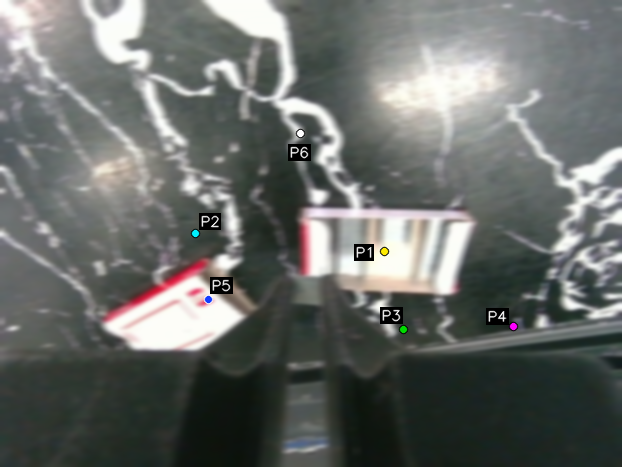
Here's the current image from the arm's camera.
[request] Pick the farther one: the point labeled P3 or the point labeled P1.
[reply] The point labeled P3, it's more distant.
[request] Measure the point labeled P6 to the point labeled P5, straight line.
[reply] Roughly 3 in in a straight line.
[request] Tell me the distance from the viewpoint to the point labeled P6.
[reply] I'd say 6 in.
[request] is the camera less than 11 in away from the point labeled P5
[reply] yes
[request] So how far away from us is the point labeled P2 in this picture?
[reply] Roughly 7 in from the viewpoint.
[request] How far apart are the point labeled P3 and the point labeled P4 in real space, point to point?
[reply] Straight line: 2 in.
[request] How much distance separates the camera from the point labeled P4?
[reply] I'd estimate 8 in.
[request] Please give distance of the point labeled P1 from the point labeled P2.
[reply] Estimated: 3 in.
